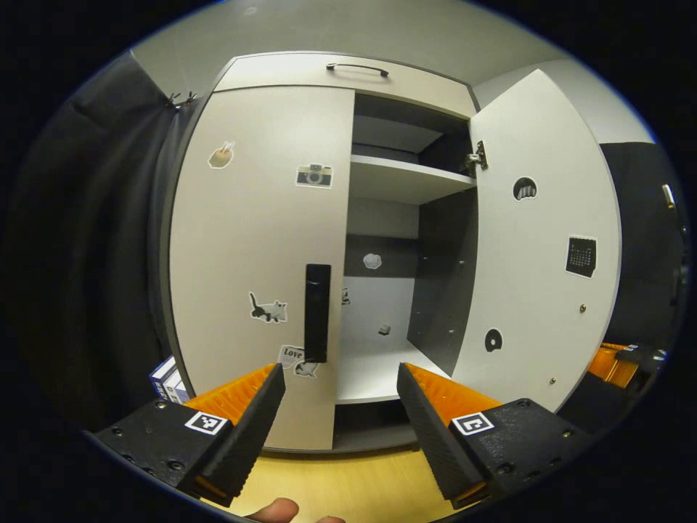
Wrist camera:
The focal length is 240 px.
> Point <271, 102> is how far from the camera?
0.262 m.
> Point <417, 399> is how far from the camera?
0.095 m.
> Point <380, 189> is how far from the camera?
0.498 m.
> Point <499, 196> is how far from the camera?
0.307 m.
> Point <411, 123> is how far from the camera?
0.405 m.
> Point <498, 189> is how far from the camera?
0.306 m.
